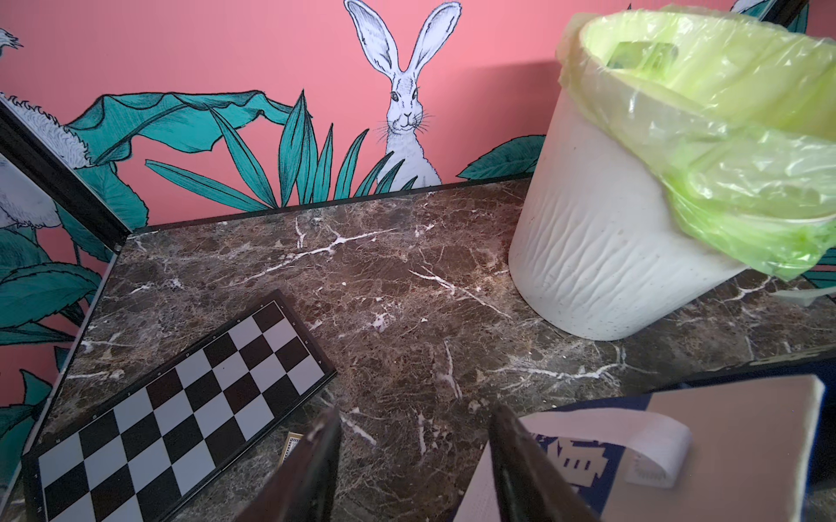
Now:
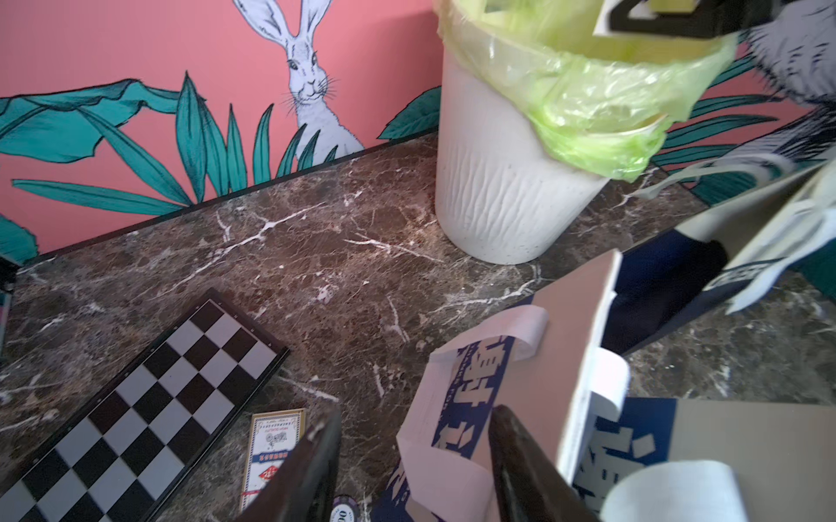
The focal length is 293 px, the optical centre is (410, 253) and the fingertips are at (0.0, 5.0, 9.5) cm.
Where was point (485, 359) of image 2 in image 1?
[571, 458]
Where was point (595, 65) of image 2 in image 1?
[776, 137]
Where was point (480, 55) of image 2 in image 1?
[613, 108]
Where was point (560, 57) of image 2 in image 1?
[727, 122]
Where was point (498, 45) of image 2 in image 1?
[642, 100]
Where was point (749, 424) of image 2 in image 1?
out of view
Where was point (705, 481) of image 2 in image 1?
out of view
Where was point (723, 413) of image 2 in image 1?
out of view
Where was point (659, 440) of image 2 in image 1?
out of view
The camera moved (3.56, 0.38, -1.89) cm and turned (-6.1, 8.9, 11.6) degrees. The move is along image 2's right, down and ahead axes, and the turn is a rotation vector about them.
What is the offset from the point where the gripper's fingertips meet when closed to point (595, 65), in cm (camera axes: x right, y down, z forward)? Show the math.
In image 1: (776, 137)
Lens distortion: small
With the camera's turn undone = (776, 137) rotated by (6.1, -8.9, -11.6) degrees = (665, 59)
Parallax in x = 665 - 595 = 70 px
Pixels from centre = 665 - 410 = 255 px
Depth = (focal length * move right - pixels from centre * move ahead) / parallax = (293 * 3.56 - 255 * (-1.89)) / 70 = (1043.08 - (-481.95)) / 70 = 1525.03 / 70 = 21.8 cm
Right of the camera: about 13.9 cm
Down from the camera: about -13.1 cm
Offset = (right, down, depth) - fingertips = (13.9, -13.1, 21.8) - (0.0, 5.0, 9.5) = (13.9, -18.1, 12.3) cm
Is that point where the fingertips would close? no
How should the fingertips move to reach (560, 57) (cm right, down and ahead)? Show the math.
In image 1: (727, 122)
Lens distortion: small
With the camera's turn undone = (727, 122) rotated by (6.1, -8.9, -11.6) degrees = (626, 50)
Parallax in x = 626 - 560 = 66 px
Pixels from centre = 626 - 410 = 216 px
Depth = (focal length * move right - pixels from centre * move ahead) / parallax = (293 * 3.56 - 216 * (-1.89)) / 66 = (1043.08 - (-408.24)) / 66 = 1451.32 / 66 = 22.0 cm
Right of the camera: about 11.3 cm
Down from the camera: about -13.8 cm
Offset = (right, down, depth) - fingertips = (11.3, -13.8, 22.0) - (0.0, 5.0, 9.5) = (11.3, -18.8, 12.5) cm
Is that point where the fingertips would close? no
